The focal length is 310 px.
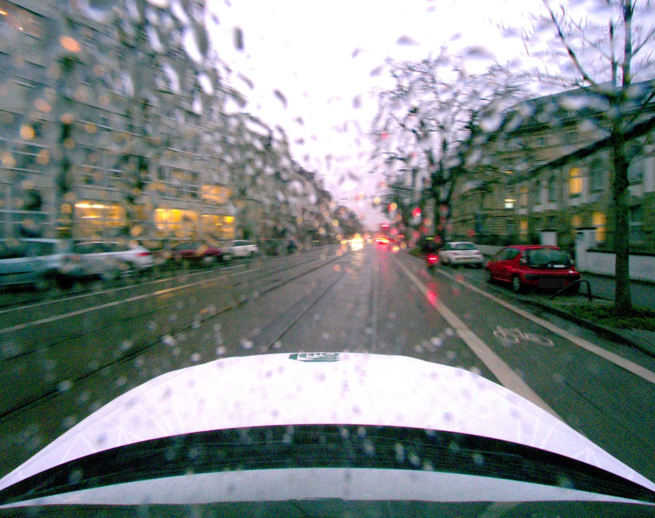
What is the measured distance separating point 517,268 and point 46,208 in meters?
22.7

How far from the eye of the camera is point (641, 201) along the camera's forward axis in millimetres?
18862

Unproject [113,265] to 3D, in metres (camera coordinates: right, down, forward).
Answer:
(-8.14, 0.22, 11.40)

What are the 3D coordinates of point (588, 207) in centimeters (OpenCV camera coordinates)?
(1874, -374, 2344)

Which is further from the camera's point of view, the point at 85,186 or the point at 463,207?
the point at 463,207

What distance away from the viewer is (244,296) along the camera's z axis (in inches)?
310

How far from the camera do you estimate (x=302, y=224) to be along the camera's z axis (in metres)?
69.0

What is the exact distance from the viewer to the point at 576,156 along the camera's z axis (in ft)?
79.5

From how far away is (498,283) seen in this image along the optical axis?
11.9m

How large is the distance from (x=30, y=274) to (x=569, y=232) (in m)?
23.1

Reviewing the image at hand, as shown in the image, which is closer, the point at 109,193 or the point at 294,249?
the point at 109,193

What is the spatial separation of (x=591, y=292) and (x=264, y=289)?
30.6 feet

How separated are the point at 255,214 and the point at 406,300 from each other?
39371mm

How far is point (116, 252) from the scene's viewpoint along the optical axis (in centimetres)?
1148

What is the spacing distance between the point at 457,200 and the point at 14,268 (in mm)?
61948

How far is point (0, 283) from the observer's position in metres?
8.32

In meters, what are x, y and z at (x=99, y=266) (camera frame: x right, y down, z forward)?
(-8.56, 0.29, 11.22)

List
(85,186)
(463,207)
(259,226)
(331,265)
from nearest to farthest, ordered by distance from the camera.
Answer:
(331,265) < (85,186) < (259,226) < (463,207)

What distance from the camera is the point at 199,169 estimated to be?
97.4 ft

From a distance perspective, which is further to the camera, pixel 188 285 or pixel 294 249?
pixel 294 249

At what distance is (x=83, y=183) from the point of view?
2184cm

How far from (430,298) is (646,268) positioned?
8485 mm

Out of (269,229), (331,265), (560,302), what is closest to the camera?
(560,302)
